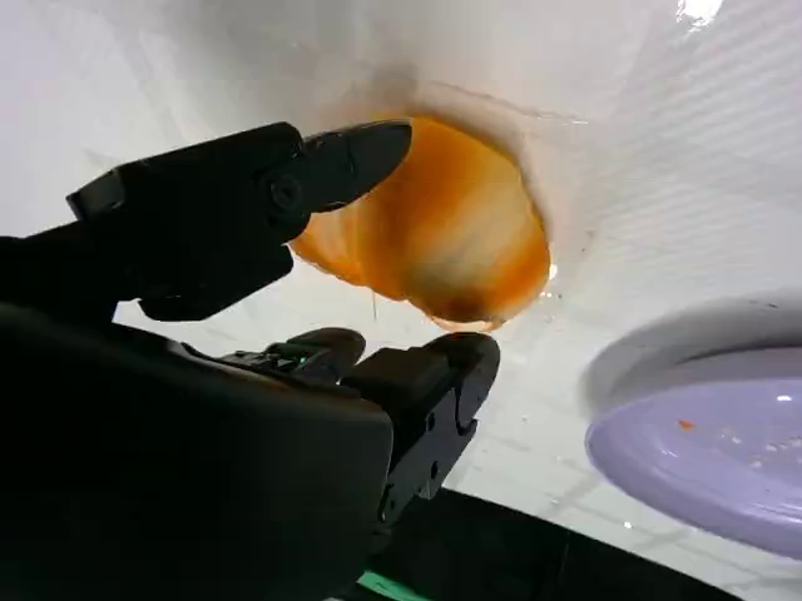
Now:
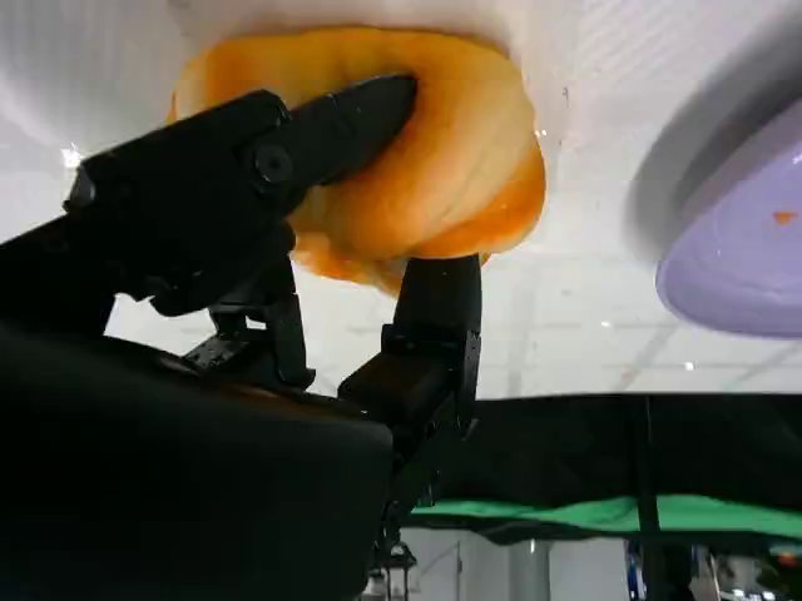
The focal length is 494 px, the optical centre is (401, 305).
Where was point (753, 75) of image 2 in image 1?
[675, 332]
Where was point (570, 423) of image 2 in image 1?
[493, 537]
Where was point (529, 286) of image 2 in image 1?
[499, 403]
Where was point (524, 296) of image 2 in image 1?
[492, 409]
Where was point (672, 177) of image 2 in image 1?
[617, 369]
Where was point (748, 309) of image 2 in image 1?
[651, 483]
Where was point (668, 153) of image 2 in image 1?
[618, 354]
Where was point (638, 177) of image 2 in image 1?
[595, 360]
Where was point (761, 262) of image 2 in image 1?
[666, 450]
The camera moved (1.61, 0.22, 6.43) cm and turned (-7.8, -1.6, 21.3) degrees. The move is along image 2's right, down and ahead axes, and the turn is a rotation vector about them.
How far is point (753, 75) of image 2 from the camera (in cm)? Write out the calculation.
Match in image 1: (675, 332)
Lens distortion: small
With the camera's turn undone = (675, 332) rotated by (7.8, 1.6, -21.3) degrees = (676, 159)
Disparity in y = 159 - 75 = 84 px
Pixels from centre = 159 - 305 = -146 px
Depth = (focal length × move down - pixels from centre × move ahead) / disparity = (494 × 0.22 - (-146) × 6.43) / 84 = (108.68 - (-938.78)) / 84 = 1047.46 / 84 = 12.5 cm
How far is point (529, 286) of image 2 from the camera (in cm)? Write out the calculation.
Match in image 1: (499, 403)
Lens distortion: small
With the camera's turn undone = (499, 403) rotated by (7.8, 1.6, -21.3) degrees = (528, 292)
Disparity in y = 292 - 286 = 6 px, too small to triangulate
Depth by eye ≈ 24.0 cm
